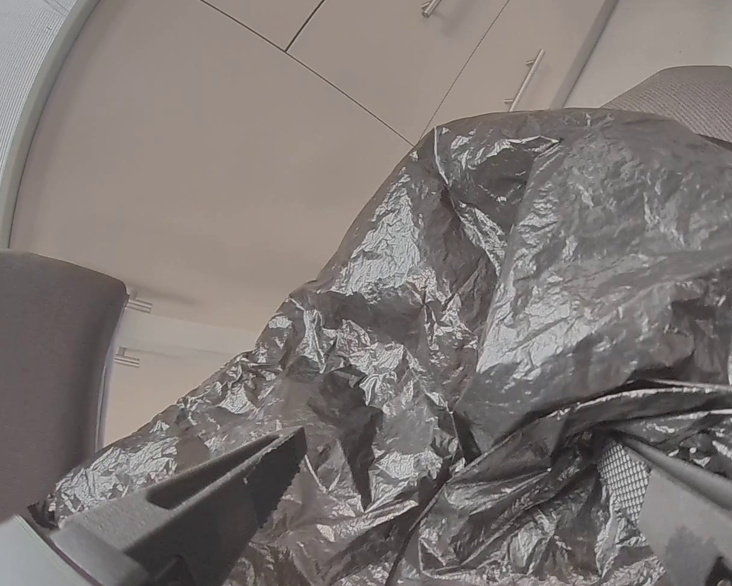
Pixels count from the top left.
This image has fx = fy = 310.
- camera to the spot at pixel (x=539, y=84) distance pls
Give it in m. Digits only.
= 0.476
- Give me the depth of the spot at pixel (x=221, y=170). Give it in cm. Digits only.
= 34.2
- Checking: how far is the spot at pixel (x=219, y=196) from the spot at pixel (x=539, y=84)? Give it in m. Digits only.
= 0.606
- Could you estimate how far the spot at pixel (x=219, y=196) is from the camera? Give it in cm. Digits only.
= 35.4
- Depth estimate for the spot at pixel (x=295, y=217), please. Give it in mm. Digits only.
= 406
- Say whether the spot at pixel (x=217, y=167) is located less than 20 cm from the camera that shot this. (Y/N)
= N.
